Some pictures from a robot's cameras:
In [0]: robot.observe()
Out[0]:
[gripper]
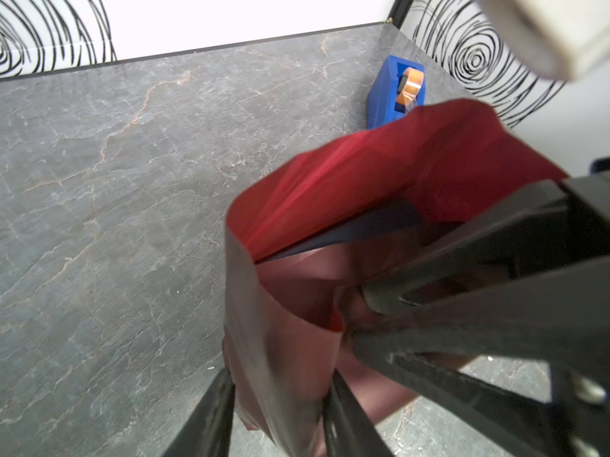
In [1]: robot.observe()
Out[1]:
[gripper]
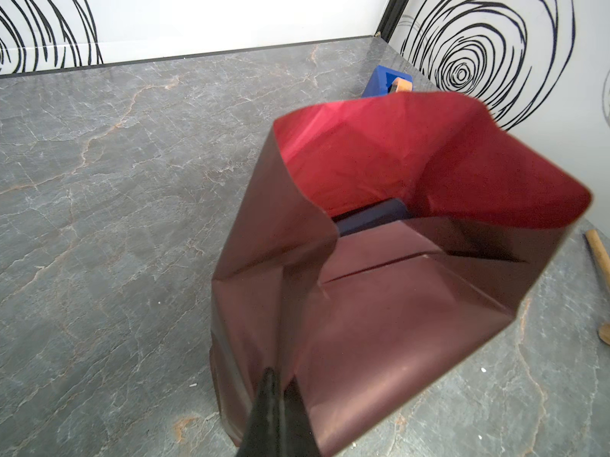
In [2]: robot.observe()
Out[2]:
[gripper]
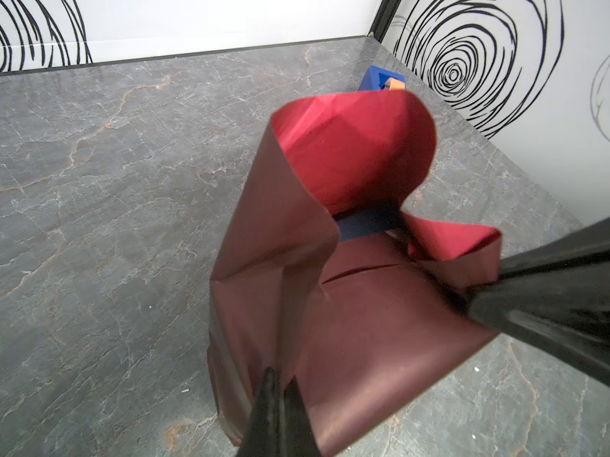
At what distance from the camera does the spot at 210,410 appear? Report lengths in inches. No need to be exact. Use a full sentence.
The distance between the lens and the spot at 210,410 is 8 inches.
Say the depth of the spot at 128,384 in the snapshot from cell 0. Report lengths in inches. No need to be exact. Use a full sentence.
The z-distance from the camera to the spot at 128,384 in the snapshot from cell 0 is 8 inches.
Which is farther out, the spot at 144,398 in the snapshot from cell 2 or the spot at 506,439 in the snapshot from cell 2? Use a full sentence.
Between the spot at 144,398 in the snapshot from cell 2 and the spot at 506,439 in the snapshot from cell 2, the one lying at greater depth is the spot at 506,439 in the snapshot from cell 2.
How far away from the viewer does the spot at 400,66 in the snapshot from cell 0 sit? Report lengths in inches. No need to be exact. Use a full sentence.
The depth at the spot at 400,66 in the snapshot from cell 0 is 16 inches.
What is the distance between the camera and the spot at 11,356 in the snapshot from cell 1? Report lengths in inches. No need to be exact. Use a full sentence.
Along the camera's viewing axis, the spot at 11,356 in the snapshot from cell 1 is 7 inches out.
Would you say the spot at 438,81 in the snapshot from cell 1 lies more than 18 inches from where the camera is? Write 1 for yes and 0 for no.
1
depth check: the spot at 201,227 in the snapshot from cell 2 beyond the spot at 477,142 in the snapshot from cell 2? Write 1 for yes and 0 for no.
0
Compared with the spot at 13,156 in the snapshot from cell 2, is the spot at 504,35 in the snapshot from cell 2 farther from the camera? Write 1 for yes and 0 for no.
1
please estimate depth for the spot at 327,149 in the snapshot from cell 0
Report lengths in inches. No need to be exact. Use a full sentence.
The depth at the spot at 327,149 in the snapshot from cell 0 is 4 inches.
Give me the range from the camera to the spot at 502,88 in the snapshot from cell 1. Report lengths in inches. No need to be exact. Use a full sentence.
The z-distance from the camera to the spot at 502,88 in the snapshot from cell 1 is 21 inches.
